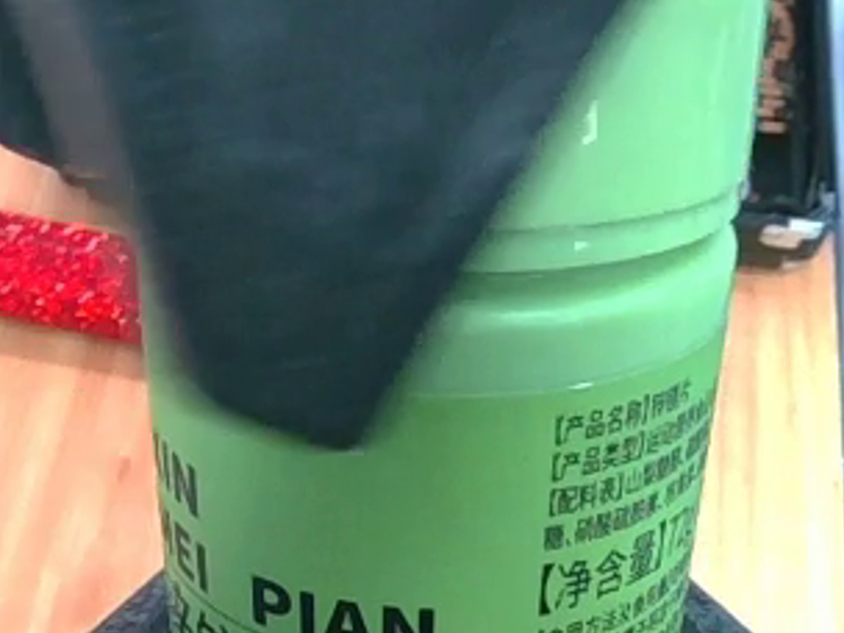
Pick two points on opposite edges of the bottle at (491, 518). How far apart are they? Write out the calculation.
Actual span ≈ 4.4 cm
Edges: (158, 469), (688, 547)
Span in the image = √((688 − 158)² + (547 − 469)²) = 536 px
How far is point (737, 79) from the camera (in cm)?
8.1
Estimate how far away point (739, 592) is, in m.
0.419
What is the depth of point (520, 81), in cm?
6.2
